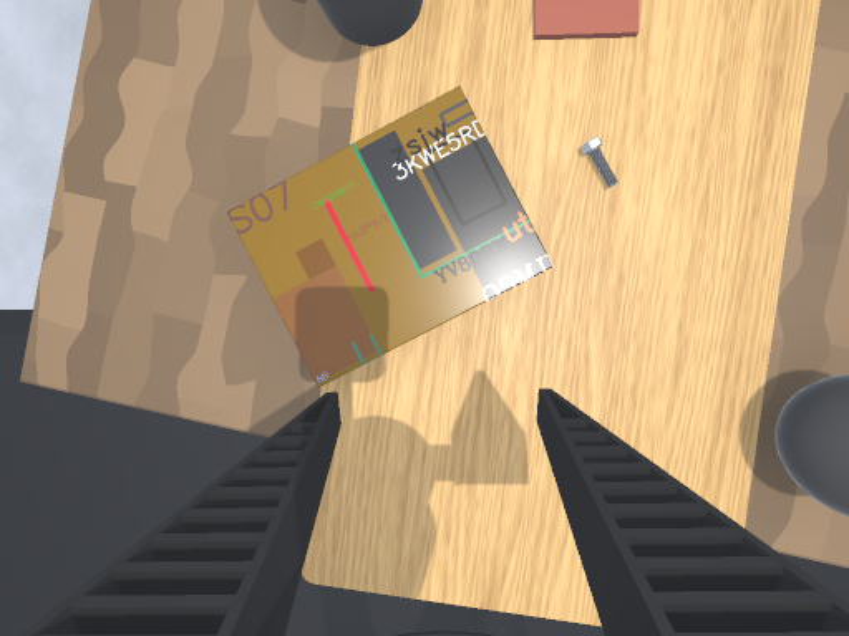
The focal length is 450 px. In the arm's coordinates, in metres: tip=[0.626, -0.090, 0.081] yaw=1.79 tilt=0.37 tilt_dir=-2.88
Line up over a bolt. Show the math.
Bolt: pixel (599, 159)
Spot straight below the gripper: (439, 371)
Error right in the image ≈ 0.086 m
Error up in the image ≈ 0.110 m
Image right, in the arm's axes = (cos(yaw), sin(yaw)) = (cos(1.79), sin(1.79)) = (-0.217, 0.976)
Image up, in the arm's axes = (-sin(yaw), cos(yaw)) = (-0.976, -0.217)
Move = error right * image right + error up * image up = 0.086 * (-0.217, 0.976) + 0.110 * (-0.976, -0.217) = (-0.126, 0.060) m
Target = tip + move = (0.626, -0.090) + (-0.126, 0.060) = (0.500, -0.030) m
Length of the move = sqrt((-0.126)^2 + 0.060^2) = 0.140 m
Lined up to begin with (within 0.02 m)? 0.140 >= 0.02, so no
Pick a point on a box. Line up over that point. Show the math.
Box: pixel (390, 237)
Spot straight below the gripper: (439, 371)
Error right in the image ≈ -0.022 m
Error up in the image ≈ 0.071 m
Image right, in the arm's axes = (cos(yaw), sin(yaw)) = (cos(1.79), sin(1.79)) = (-0.217, 0.976)
Image up, in the arm's axes = (-sin(yaw), cos(yaw)) = (-0.976, -0.217)
Move = error right * image right + error up * image up = -0.022 * (-0.217, 0.976) + 0.071 * (-0.976, -0.217) = (-0.065, -0.037) m
Target = tip + move = (0.626, -0.090) + (-0.065, -0.037) = (0.561, -0.127) m
Length of the move = sqrt((-0.065)^2 + (-0.037)^2) = 0.075 m
Lined up to begin with (within 0.02 m)? 0.075 >= 0.02, so no
